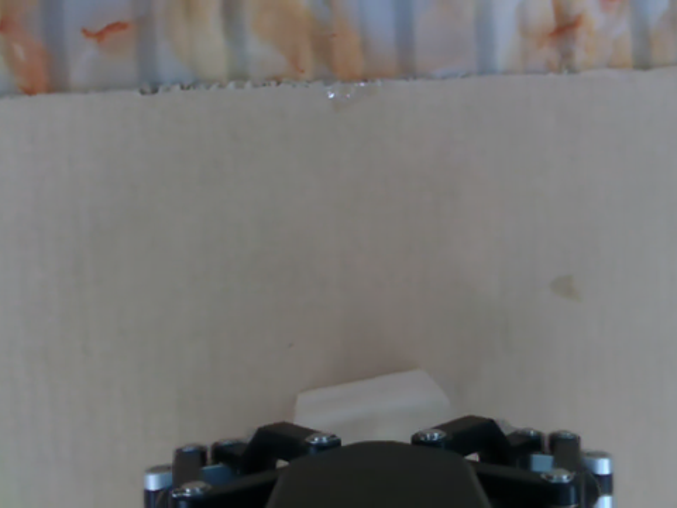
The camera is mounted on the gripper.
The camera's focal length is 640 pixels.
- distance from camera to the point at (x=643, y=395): 31.5cm
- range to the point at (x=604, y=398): 31.4cm
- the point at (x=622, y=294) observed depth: 31.2cm
